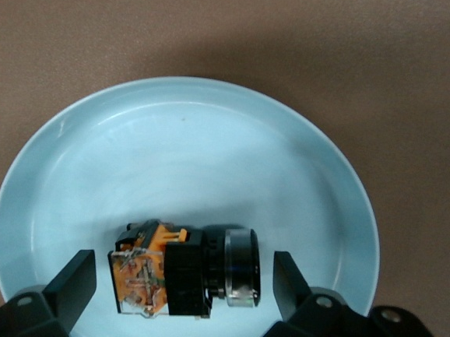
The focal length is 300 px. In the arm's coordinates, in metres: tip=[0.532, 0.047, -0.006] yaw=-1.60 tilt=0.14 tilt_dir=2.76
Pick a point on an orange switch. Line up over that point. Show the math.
Orange switch: pixel (177, 275)
Going straight down, the gripper lands at: (184, 267)
Offset right in the picture ≈ 0.001 m
Offset up in the picture ≈ 0.016 m (as if seen from straight overhead; perspective puts the point's pixel below the landing spot)
Picture right, in the arm's axes = (cos(yaw), sin(yaw)) = (cos(-1.60), sin(-1.60)) = (-0.029, -1.000)
Picture up, in the arm's axes = (-sin(yaw), cos(yaw)) = (1.000, -0.029)
Move = offset right × picture right + offset up × picture up = 0.001 × (-0.029, -1.000) + 0.016 × (1.000, -0.029) = (0.016, -0.001) m
Goal = tip + move = (0.532, 0.047) + (0.016, -0.001) = (0.548, 0.046) m
Length of the move = √(0.016² + (-0.001)²) = 0.016 m
Lined up before moving (within 0.02 m)? 0.016 < 0.02, so yes
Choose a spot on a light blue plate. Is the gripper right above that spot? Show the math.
Light blue plate: pixel (186, 142)
Going straight down, the gripper lands at: (184, 267)
Offset right in the picture ≈ 0.004 m
Offset up in the picture ≈ 0.069 m
Picture right, in the arm's axes = (cos(yaw), sin(yaw)) = (cos(-1.60), sin(-1.60)) = (-0.029, -1.000)
Picture up, in the arm's axes = (-sin(yaw), cos(yaw)) = (1.000, -0.029)
Move = offset right × picture right + offset up × picture up = 0.004 × (-0.029, -1.000) + 0.069 × (1.000, -0.029) = (0.069, -0.006) m
Goal = tip + move = (0.532, 0.047) + (0.069, -0.006) = (0.601, 0.041) m
Length of the move = √(0.069² + (-0.006)²) = 0.069 m
Lined up (within 0.02 m)? 0.069 ≥ 0.02, so no
